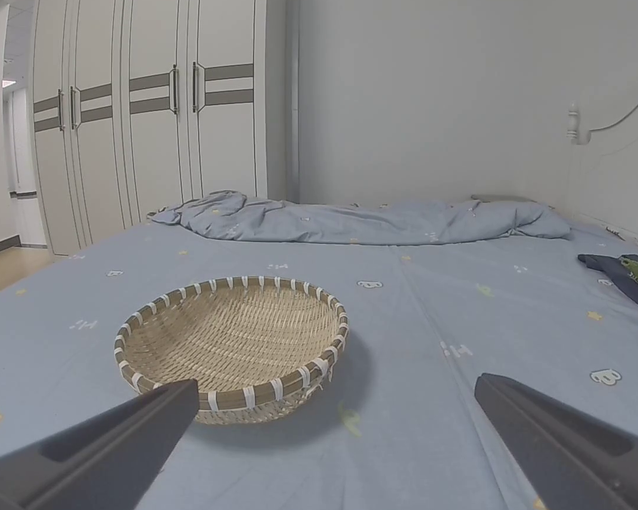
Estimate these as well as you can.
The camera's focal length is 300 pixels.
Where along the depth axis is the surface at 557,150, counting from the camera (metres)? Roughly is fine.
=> 1.34
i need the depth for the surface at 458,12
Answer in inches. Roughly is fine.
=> 57
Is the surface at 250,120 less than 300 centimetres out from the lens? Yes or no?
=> yes
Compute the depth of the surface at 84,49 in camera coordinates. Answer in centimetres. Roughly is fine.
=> 120
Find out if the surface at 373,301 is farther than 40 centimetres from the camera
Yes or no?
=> yes
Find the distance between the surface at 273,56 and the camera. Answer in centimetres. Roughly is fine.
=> 134
